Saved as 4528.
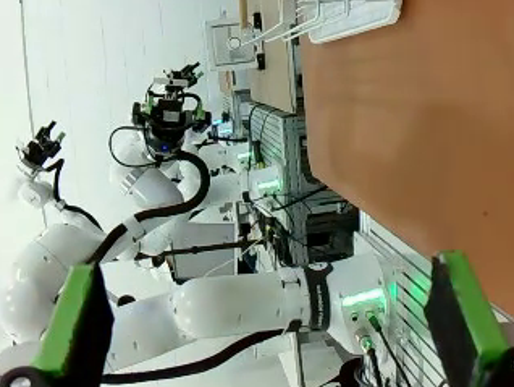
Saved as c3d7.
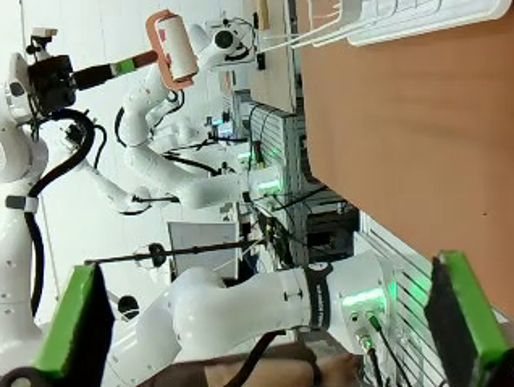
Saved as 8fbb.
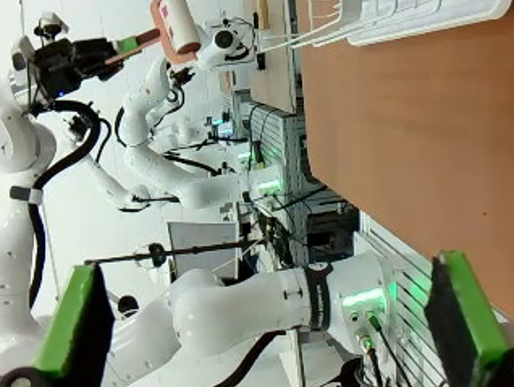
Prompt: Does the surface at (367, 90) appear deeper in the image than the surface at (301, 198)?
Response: no

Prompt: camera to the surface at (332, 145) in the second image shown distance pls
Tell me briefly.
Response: Close to 1.13 meters.

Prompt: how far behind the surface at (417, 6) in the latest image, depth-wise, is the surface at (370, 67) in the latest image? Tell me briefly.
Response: Roughly 0.25 meters.

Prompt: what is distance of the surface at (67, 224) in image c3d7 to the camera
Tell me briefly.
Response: It's roughly 4.45 meters from the lens.

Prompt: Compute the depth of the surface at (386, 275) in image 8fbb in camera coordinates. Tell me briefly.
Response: Maybe 1.05 meters.

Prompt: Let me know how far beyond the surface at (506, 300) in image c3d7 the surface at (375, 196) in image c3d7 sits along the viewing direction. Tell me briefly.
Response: By about 0.38 meters.

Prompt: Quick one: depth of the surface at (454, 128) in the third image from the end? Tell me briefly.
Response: I'd say 0.58 meters.

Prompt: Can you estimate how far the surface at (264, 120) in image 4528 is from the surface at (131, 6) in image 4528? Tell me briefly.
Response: Roughly 2.09 meters in a straight line.

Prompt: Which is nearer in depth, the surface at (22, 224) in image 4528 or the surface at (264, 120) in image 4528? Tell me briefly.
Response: Closer: the surface at (264, 120) in image 4528

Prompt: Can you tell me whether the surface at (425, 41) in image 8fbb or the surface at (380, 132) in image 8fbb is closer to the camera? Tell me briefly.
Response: The surface at (425, 41) in image 8fbb, by the look of it.

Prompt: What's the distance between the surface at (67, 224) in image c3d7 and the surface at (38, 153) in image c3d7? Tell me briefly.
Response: Approximately 3.60 meters.

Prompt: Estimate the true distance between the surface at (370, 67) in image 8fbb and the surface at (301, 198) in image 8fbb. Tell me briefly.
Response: About 1.33 meters apart.

